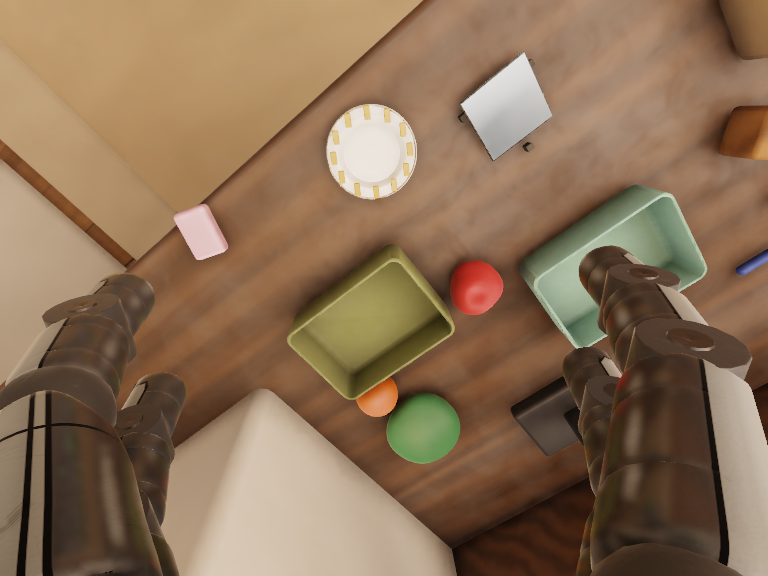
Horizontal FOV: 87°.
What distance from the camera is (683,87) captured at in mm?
337

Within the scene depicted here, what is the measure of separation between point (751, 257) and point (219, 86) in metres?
1.049

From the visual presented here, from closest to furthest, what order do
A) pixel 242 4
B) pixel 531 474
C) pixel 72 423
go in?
pixel 72 423 → pixel 531 474 → pixel 242 4

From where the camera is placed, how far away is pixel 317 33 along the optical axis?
935mm

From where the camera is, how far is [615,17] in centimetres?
31.5

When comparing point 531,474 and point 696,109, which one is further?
point 531,474

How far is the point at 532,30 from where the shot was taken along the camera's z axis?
31.7cm

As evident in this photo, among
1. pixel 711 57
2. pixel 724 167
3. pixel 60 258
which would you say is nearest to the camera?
pixel 711 57

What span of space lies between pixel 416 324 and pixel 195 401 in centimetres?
25.8

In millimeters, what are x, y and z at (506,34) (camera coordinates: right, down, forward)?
(96, -198, 317)

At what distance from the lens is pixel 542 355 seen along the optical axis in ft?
1.442

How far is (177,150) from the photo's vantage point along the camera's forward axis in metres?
1.025

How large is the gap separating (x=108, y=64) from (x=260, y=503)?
1069 mm

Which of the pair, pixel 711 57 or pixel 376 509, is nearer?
pixel 711 57

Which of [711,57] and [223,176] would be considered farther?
[223,176]

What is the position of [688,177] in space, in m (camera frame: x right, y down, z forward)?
(0.275, -0.100, 0.368)

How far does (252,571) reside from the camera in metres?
0.297

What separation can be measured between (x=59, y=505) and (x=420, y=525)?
1.873 ft

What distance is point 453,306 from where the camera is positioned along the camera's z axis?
1.350 ft

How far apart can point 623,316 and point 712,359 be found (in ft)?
0.076

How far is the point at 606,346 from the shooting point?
0.438 meters

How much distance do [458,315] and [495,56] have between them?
0.232 metres

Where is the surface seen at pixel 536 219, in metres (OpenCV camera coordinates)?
(0.142, -0.064, 0.378)
